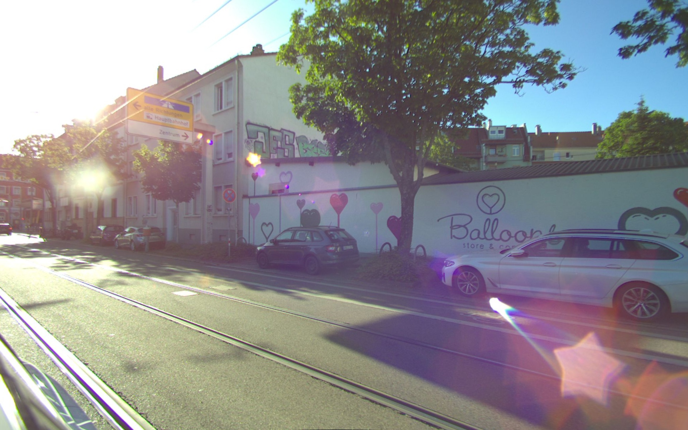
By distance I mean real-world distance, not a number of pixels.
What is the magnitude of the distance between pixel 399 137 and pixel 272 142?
13.0 meters

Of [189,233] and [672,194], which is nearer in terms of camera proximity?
[672,194]

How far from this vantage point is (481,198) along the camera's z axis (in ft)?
37.2

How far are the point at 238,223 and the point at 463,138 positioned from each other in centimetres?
1356

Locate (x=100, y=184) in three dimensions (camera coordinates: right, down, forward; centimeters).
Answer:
(-1865, -226, 2794)

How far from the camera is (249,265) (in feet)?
47.0

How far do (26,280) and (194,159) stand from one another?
34.5ft

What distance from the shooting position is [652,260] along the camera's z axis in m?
5.95

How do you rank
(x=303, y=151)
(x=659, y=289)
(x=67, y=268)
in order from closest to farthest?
1. (x=659, y=289)
2. (x=67, y=268)
3. (x=303, y=151)

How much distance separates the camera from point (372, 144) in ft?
36.0

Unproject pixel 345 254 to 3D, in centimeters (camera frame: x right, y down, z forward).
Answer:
(23, 124, 1112)

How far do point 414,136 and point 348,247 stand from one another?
12.9 feet

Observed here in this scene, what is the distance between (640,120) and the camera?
123 feet

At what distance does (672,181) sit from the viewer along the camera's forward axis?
844 centimetres

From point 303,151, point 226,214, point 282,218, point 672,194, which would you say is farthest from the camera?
point 303,151

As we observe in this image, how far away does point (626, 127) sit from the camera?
39646 mm

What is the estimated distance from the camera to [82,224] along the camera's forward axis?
40625mm

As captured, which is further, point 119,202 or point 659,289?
point 119,202

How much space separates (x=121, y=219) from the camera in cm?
3235

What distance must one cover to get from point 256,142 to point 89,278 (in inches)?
496

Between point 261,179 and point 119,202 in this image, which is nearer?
point 261,179

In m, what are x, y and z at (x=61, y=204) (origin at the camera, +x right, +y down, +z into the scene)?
(-35.67, -1.21, 45.92)

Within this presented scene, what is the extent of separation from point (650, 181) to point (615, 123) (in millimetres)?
41222
